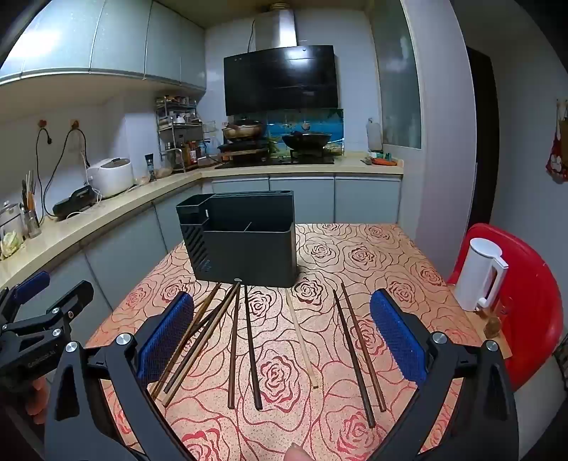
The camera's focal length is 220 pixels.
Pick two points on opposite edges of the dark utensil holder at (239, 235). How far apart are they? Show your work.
Real size ≈ 16.4 cm
Edge pixels: (234, 193), (238, 279)
Size in pixels = √((238 − 234)² + (279 − 193)²) = 86 px
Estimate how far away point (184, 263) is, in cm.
49.9
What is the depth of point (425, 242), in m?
0.906
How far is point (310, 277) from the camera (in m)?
0.423
